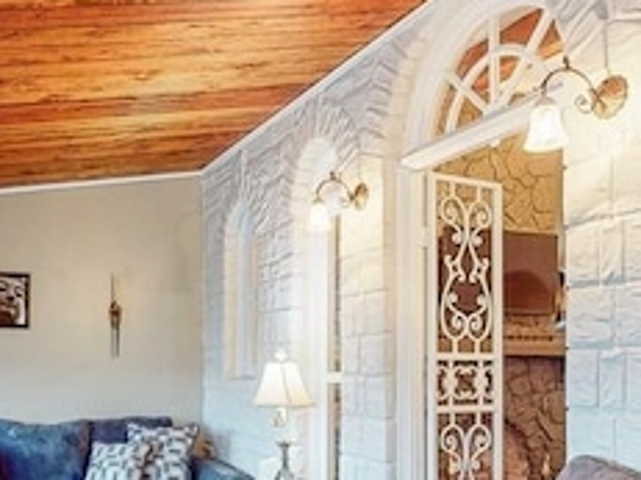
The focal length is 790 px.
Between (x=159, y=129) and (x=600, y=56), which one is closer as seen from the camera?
(x=600, y=56)

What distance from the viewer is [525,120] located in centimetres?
324

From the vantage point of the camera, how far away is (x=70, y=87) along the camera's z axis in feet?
12.1

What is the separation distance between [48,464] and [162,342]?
1.34 metres

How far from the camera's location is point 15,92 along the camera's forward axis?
11.8 feet

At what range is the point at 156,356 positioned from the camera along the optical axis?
566 cm

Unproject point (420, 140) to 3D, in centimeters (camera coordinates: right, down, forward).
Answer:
(39, -41, 382)

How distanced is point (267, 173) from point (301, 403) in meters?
1.60

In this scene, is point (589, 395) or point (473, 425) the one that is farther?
point (473, 425)

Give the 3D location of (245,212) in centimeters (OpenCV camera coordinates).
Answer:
(-53, -17, 542)

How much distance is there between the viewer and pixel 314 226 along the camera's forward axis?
421cm

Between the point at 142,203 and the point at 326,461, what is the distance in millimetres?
2435

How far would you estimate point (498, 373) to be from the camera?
3.87 metres

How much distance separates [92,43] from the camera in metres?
3.27

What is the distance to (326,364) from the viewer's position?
14.9ft

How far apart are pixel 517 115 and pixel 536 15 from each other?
0.51m

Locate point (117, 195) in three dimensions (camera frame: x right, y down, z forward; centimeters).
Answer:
(-147, -33, 568)

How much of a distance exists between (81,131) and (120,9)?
4.91 ft

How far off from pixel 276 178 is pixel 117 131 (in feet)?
3.21

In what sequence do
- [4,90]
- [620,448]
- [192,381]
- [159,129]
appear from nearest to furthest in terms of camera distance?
[620,448]
[4,90]
[159,129]
[192,381]

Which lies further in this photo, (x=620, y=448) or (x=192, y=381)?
(x=192, y=381)

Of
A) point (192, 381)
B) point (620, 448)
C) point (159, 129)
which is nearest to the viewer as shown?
point (620, 448)

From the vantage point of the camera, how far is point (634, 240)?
2690 millimetres
